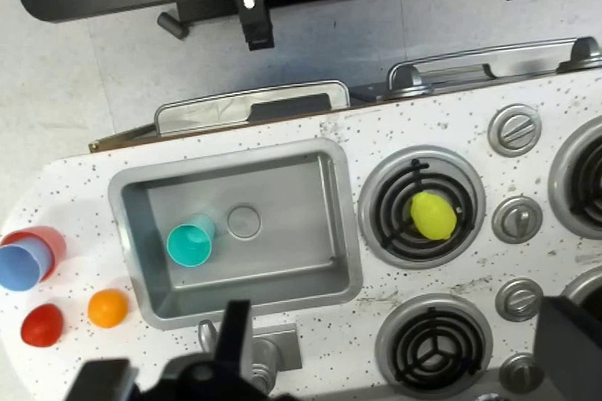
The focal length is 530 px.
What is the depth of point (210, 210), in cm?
62.8
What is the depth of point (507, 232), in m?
0.559
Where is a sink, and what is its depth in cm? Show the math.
Location: (295, 225)
Endpoints: (123, 253), (354, 216)
Apparent size = √((354 − 123)² + (253 − 216)²) = 234 px
Real size ≈ 25.3 cm
Depth = focal length × real size ÷ apparent size = 530 × 25.3 ÷ 234 = 57.3 cm
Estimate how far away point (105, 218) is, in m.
0.563
